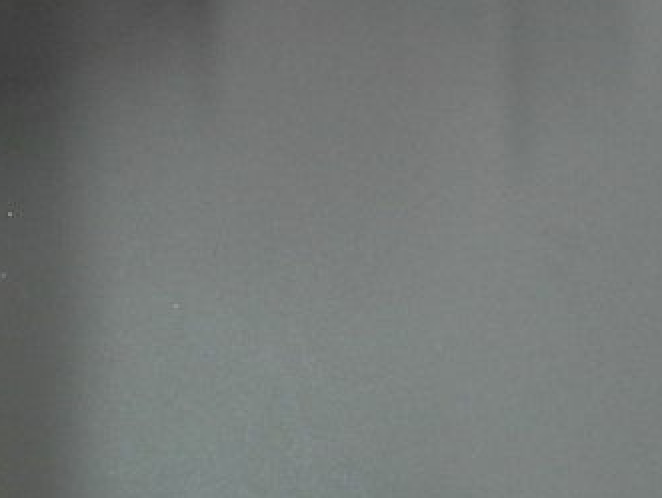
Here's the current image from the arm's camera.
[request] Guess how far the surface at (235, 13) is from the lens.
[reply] around 0.286 metres
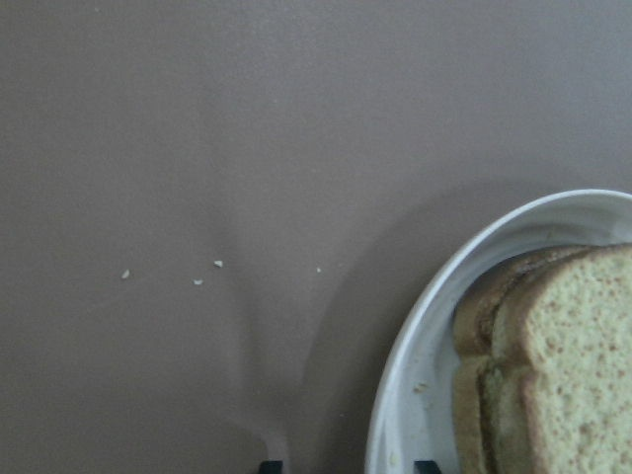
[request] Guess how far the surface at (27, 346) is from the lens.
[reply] around 0.133 metres
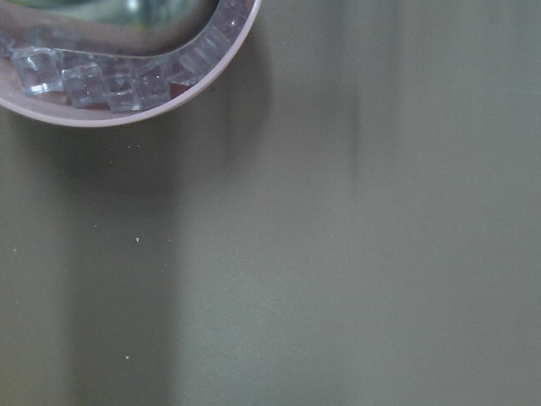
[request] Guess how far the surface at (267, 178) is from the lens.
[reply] around 0.315 metres
